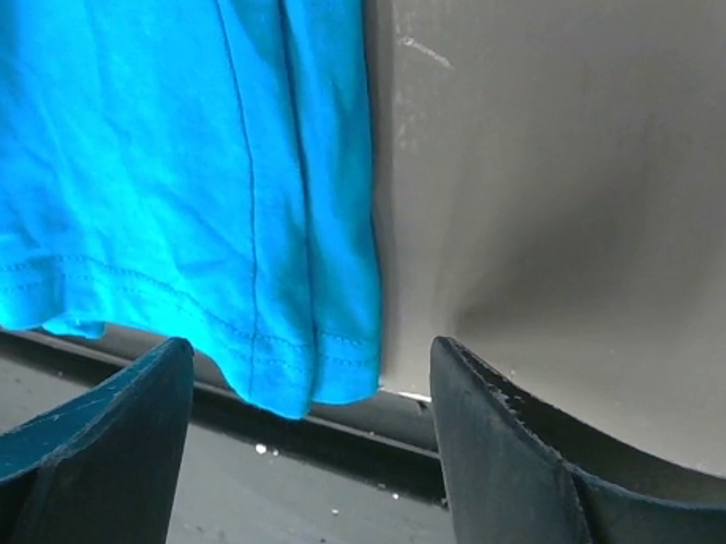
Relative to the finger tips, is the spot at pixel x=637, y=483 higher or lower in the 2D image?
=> lower
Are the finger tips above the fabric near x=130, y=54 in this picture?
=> no
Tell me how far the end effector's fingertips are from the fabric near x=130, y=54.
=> 8.2 cm
